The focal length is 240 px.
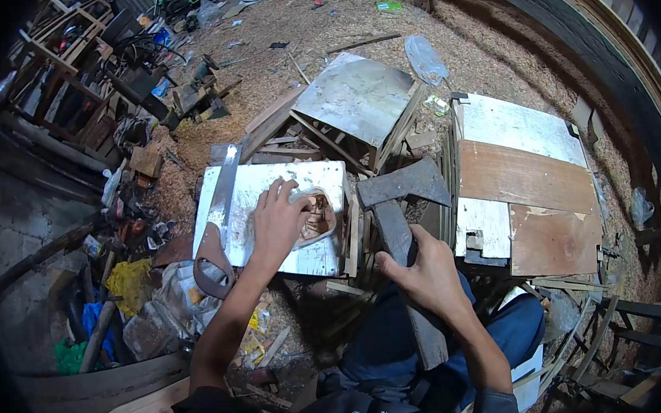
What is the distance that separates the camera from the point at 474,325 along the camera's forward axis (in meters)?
0.224

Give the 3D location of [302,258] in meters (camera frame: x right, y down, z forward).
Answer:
(-0.054, 0.098, 0.440)

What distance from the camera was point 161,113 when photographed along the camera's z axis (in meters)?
0.766

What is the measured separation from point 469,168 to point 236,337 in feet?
1.627

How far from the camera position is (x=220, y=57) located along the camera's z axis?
1.223m

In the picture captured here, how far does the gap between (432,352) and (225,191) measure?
49.5 cm

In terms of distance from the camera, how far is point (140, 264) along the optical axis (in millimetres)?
793

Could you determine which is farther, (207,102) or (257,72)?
(257,72)

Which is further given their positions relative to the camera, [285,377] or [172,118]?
[172,118]

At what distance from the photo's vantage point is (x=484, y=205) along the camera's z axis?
1.164 feet

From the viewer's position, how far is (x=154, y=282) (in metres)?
0.766

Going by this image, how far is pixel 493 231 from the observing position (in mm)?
336

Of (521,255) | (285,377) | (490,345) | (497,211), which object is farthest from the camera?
(285,377)

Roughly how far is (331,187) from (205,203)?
0.295 meters

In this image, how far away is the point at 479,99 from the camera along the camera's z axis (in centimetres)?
43.0

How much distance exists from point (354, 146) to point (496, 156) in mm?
508

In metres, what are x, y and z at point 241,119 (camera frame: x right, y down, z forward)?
(-0.401, -0.395, 0.970)

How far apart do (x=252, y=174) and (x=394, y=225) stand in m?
0.338

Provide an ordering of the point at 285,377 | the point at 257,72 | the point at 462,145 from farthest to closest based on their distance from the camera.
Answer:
the point at 257,72 → the point at 285,377 → the point at 462,145

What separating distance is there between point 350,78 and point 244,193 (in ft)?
1.680

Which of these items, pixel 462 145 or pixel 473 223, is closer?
pixel 473 223

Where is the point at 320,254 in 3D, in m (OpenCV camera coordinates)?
(-0.019, 0.089, 0.434)

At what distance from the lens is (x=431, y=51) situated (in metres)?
0.871
